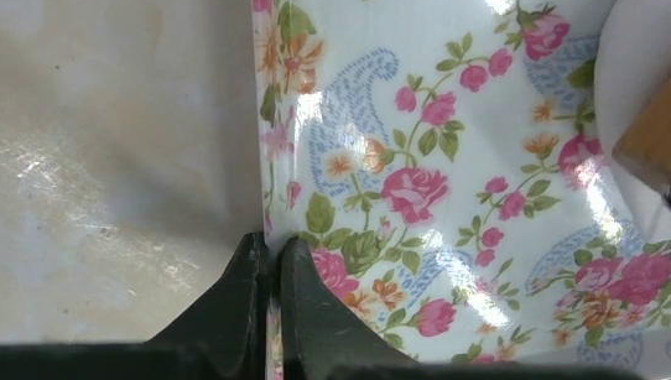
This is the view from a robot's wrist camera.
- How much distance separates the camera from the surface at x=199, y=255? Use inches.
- 5.7 inches.
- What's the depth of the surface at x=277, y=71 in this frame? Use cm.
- 12.4 centimeters.
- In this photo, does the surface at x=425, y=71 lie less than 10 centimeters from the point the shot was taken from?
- No.
